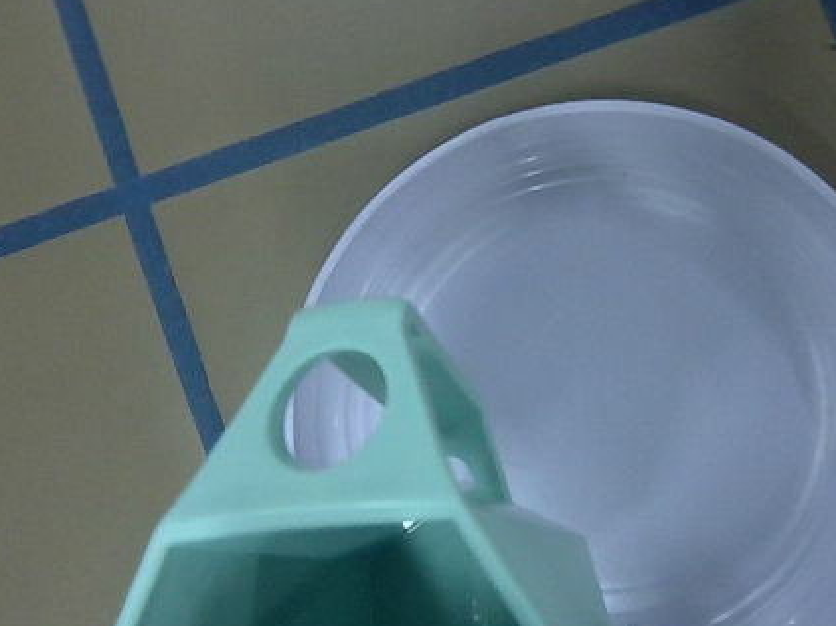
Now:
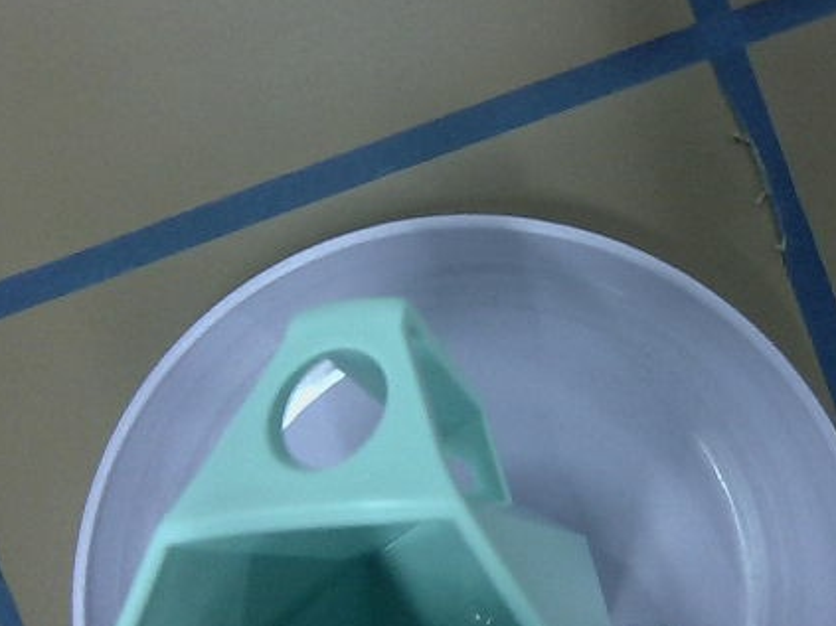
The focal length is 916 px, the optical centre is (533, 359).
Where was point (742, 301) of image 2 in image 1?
[828, 184]
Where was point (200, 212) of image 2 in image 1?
[380, 97]
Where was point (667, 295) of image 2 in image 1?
[769, 173]
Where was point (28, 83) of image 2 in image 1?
out of view
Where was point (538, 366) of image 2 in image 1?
[655, 233]
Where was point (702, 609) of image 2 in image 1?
[780, 437]
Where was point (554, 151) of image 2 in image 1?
[676, 52]
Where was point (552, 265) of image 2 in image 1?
[674, 146]
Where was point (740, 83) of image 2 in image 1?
out of view
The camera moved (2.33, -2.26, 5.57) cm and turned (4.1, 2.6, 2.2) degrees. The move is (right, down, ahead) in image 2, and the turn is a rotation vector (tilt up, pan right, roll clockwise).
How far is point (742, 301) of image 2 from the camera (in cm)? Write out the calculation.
In image 1: (828, 184)
Lens distortion: small
Without the rotation = (828, 184) rotated by (-4.1, -2.6, -2.2) degrees = (774, 243)
Shift in y = 243 − 301 = -58 px
Pixels from centre = 243 − 359 = -116 px
Depth = (focal length × move down − pixels from centre × move ahead) ÷ shift = (916 × (-2.26) − (-116) × 5.57) ÷ (-58) = (-2070.16 − (-646.12)) ÷ (-58) = -1424.04 ÷ (-58) = 24.6 cm
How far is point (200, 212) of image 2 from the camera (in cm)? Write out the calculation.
In image 1: (380, 97)
Lens distortion: small
Without the rotation = (380, 97) rotated by (-4.1, -2.6, -2.2) degrees = (331, 171)
Shift in x = 331 − 200 = 131 px
Pixels from centre = 331 − 533 = -202 px
Depth = (focal length × move right − pixels from centre × move ahead) ÷ shift = (916 × 2.33 − (-202) × 5.57) ÷ 131 = (2134.28 − (-1125.14)) ÷ 131 = 3259.42 ÷ 131 = 24.9 cm
